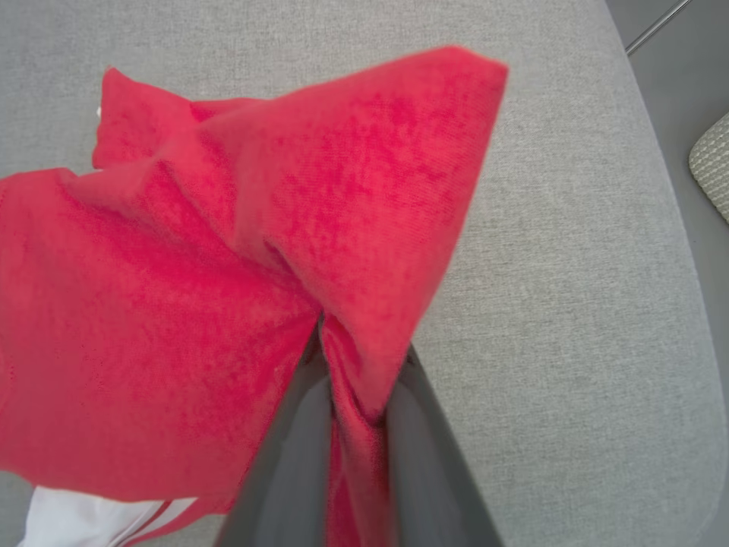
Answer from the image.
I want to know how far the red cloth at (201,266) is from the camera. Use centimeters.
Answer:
Somewhere near 14.7 cm.
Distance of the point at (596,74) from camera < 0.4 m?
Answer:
Yep.
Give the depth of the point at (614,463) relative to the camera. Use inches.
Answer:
I'd say 7.1 in.
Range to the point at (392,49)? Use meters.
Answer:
Close to 0.216 m.
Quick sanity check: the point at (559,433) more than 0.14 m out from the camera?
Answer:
Yep.
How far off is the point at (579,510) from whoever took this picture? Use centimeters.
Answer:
Looks like 17.6 cm.
